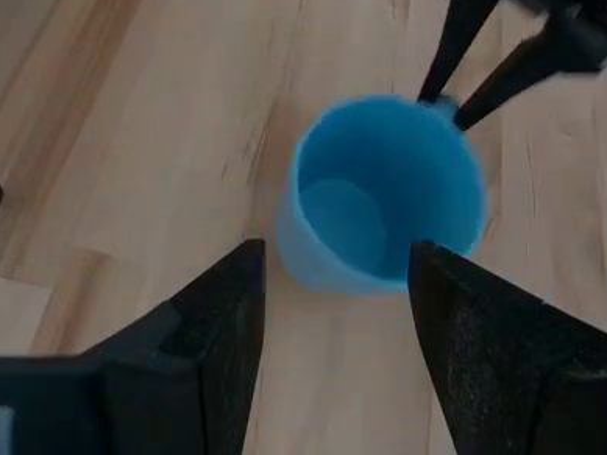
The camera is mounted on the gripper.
> need to line the fingers up with the blue mug located at (387, 198), which way, left or right?
Right.
> How far ahead, along the approach direction, is the blue mug located at (387, 198) from the gripper fingers?
0.179 meters.
